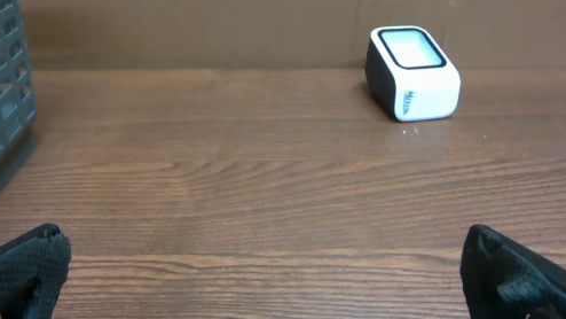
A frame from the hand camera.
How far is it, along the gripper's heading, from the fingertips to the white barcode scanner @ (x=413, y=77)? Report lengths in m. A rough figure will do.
0.36 metres

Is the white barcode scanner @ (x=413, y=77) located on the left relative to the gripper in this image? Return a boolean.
False

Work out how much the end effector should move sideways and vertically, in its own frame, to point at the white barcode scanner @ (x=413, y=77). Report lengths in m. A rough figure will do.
Right 0.19 metres and down 0.09 metres

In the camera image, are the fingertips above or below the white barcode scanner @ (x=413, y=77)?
Below

